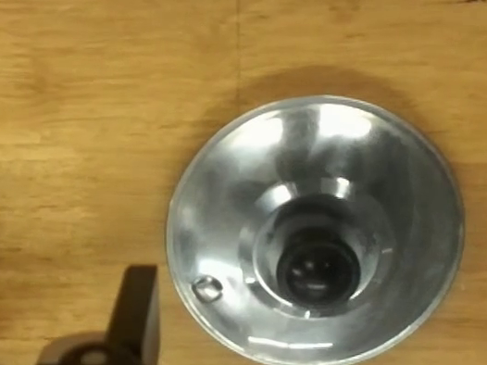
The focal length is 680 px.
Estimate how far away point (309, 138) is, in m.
0.21
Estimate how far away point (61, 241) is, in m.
0.23
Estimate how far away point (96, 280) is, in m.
0.24
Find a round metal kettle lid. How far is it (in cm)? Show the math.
Position in the image: (318, 209)
Endpoints: (167, 232), (463, 232)
Span in the image = 463 − 167 = 296 px
Real span ≈ 9.6 cm
Distance = focal length × real span / span in the image = 680 × 9.6 / 296 = 22.1 cm
